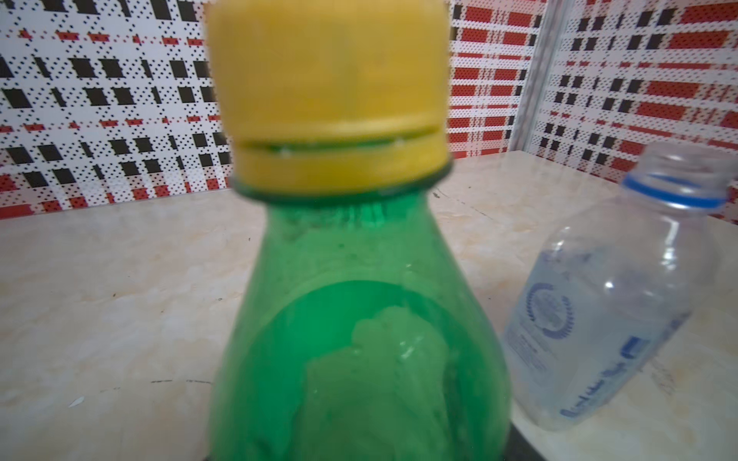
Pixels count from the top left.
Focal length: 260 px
- In terms of distance to the camera, which is greater: the spot at [668, 206] or the spot at [87, 45]?
- That's the spot at [87, 45].
- Looking at this photo, what's the depth of the spot at [648, 65] (centimeters)?
- Depth: 48.7 centimetres.
- In terms of distance to the camera, which is greater: the spot at [130, 311] or the spot at [186, 376]?
- That would be the spot at [130, 311].
- How far away from the viewer does the spot at [677, 252] sit (centimeters)?
- About 10.8 centimetres from the camera.
- Under 24 centimetres from the camera, the spot at [144, 131]?
- no
